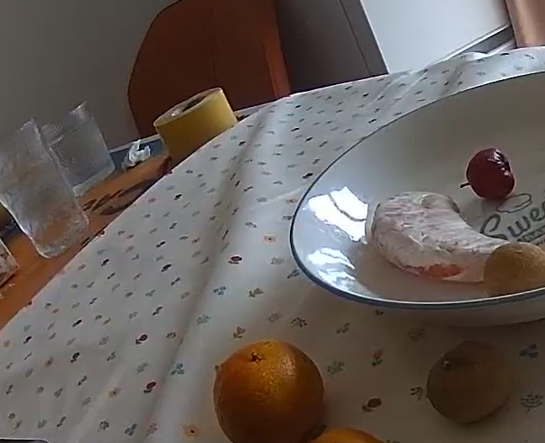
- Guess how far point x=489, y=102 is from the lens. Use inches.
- 13.5 inches
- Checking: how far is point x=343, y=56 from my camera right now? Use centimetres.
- 114.7 centimetres
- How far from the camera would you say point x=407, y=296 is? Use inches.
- 10.0 inches
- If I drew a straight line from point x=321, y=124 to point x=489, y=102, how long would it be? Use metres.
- 0.223 metres
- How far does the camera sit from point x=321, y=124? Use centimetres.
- 54.9 centimetres
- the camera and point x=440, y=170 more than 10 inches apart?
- yes
